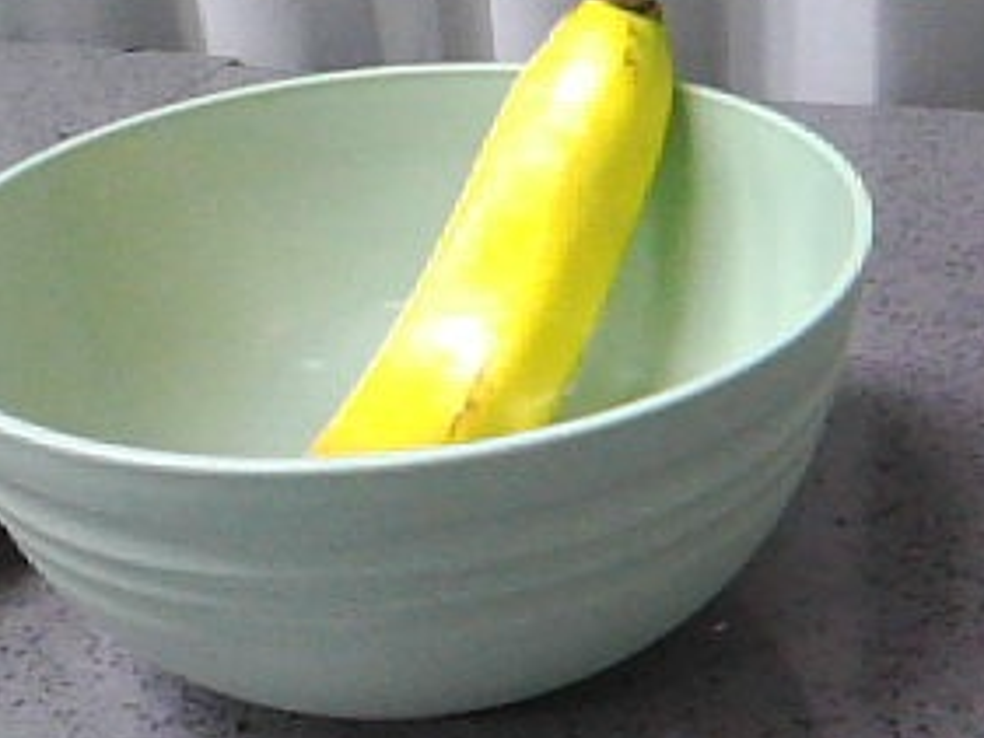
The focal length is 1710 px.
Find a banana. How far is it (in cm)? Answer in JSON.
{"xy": [477, 362], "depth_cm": 38.0}
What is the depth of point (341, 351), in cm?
44.0
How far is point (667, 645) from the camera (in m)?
0.380
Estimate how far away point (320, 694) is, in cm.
31.3
